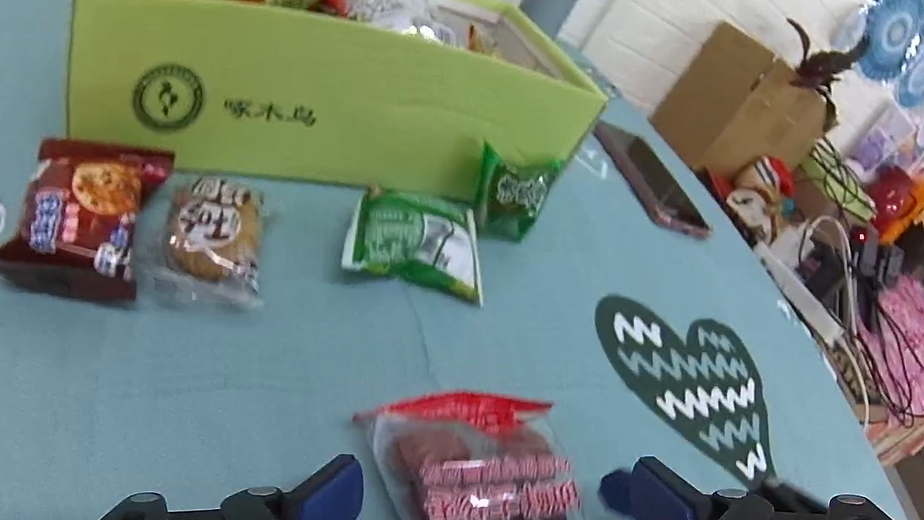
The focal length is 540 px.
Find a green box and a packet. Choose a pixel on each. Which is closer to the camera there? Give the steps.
Green box: at (245, 88), depth ≈ 21.0 cm
Packet: at (420, 240), depth ≈ 24.3 cm
Comparison: 21.0 < 24.3
Closer to the camera: green box
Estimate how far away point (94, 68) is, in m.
0.164
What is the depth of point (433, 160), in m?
0.286
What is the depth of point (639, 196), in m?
0.454
